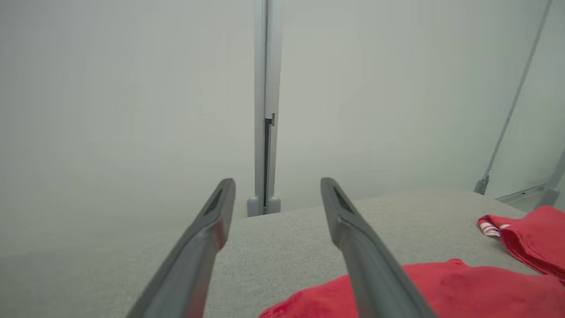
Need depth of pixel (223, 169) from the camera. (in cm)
Approx. 64.3 cm
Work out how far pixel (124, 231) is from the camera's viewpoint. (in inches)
Approx. 24.3 in
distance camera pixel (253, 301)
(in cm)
Approx. 22.6 cm
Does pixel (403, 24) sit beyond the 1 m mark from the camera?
No
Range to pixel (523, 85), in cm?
Approx. 85.0 cm
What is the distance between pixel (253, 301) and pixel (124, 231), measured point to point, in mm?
Approx. 581 mm
